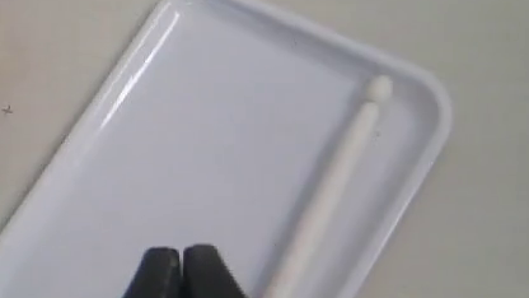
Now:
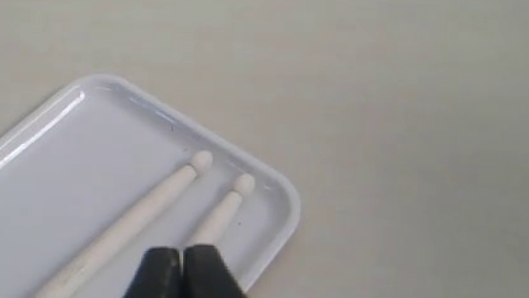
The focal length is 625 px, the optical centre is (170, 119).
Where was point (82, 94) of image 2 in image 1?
[176, 13]
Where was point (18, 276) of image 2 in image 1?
[158, 229]
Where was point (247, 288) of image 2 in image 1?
[404, 213]
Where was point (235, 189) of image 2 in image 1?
[370, 97]
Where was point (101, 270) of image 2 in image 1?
[240, 212]
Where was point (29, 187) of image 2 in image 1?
[146, 132]
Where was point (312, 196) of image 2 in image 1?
[464, 90]
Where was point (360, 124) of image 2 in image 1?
out of view
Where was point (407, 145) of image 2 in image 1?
out of view
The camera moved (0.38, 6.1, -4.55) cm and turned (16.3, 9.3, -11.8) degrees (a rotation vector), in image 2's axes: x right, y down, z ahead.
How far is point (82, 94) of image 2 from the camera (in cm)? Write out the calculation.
Same point in image 1: (176, 13)
Lens distortion: small
Corrected for the turn = (176, 13) rotated by (-16.3, -9.3, 11.8) degrees = (77, 184)
Disparity in y = 184 − 94 = 90 px
Pixels from centre = 184 − 119 = 65 px
Depth = (focal length × move down − pixels from centre × move ahead) ÷ disparity = (625 × 6.1 − 65 × (-4.55)) ÷ 90 = (3812.5 − (-295.75)) ÷ 90 = 4108.25 ÷ 90 = 45.6 cm
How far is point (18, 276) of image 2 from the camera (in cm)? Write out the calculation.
Same point in image 1: (158, 229)
Lens distortion: small
Corrected for the turn = (158, 229) rotated by (-16.3, -9.3, 11.8) degrees = (4, 414)
Disparity in y = 414 − 276 = 138 px
Pixels from centre = 414 − 119 = 295 px
Depth = (focal length × move down − pixels from centre × move ahead) ÷ disparity = (625 × 6.1 − 295 × (-4.55)) ÷ 138 = (3812.5 − (-1342.25)) ÷ 138 = 5154.75 ÷ 138 = 37.4 cm
